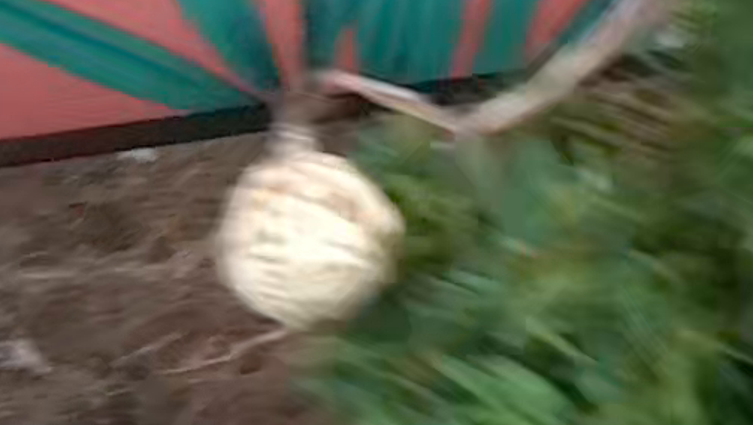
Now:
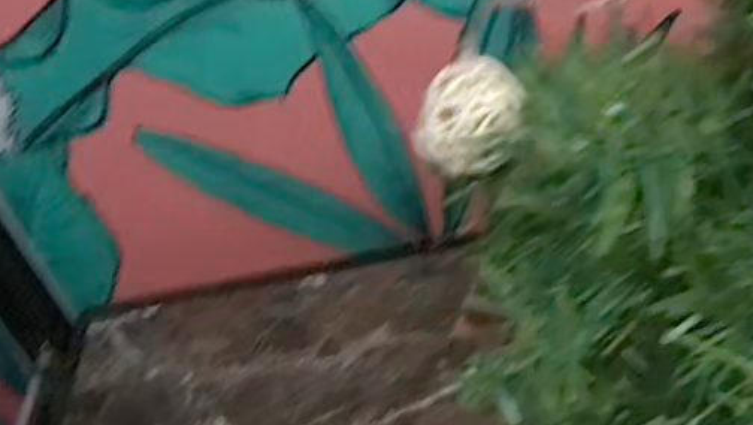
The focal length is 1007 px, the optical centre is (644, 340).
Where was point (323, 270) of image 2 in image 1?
[151, 139]
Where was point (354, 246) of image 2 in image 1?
[193, 104]
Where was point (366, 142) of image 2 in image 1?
out of view
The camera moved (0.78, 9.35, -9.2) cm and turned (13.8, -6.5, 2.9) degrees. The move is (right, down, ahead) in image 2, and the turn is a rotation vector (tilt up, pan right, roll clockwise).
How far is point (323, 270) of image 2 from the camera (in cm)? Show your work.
In image 1: (151, 139)
Lens distortion: small, but non-square pixels can throw off triangulation
Estimated depth ~ 70.4 cm
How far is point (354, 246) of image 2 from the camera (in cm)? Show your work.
In image 1: (193, 104)
Lens distortion: small, but non-square pixels can throw off triangulation
Estimated depth ~ 72.6 cm
